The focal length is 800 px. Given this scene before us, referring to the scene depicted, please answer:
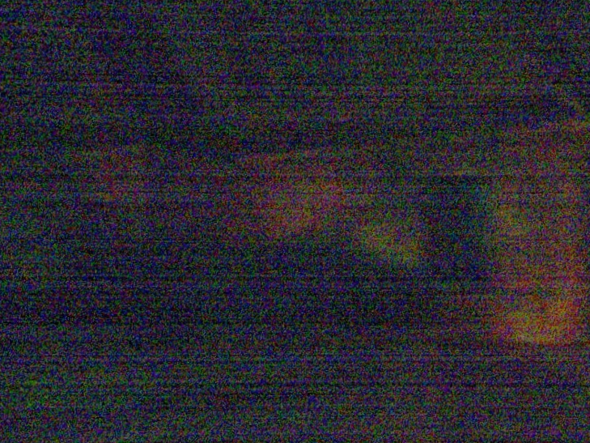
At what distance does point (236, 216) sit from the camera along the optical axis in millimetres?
16121

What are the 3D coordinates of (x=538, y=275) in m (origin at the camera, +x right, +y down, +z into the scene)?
(3.81, 0.80, 12.25)

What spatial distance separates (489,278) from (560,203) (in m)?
1.61

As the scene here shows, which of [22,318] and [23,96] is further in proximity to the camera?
[22,318]

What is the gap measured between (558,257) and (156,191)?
7.04 meters

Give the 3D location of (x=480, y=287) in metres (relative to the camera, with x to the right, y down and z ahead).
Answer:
(3.01, 1.03, 12.79)

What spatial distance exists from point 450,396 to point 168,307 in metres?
5.14

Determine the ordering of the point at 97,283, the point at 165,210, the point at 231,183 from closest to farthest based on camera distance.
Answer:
the point at 97,283, the point at 165,210, the point at 231,183

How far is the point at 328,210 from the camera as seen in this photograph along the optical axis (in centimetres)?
1479

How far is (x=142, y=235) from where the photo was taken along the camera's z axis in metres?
12.3

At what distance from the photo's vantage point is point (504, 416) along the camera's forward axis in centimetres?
750

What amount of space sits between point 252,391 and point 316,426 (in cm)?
173

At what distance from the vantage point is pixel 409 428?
6975mm

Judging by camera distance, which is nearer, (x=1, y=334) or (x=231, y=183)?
(x=1, y=334)

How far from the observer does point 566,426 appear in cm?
713

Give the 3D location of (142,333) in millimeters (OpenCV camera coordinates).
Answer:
(-2224, 1595, 12002)

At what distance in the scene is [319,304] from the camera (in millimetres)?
12256

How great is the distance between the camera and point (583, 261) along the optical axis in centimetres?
1190

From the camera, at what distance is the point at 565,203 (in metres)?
12.1

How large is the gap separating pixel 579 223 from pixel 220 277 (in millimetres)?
5461

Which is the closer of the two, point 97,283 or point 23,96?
point 23,96

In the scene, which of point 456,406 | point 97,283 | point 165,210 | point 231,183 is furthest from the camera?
point 231,183

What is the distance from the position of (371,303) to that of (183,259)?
3.00 metres
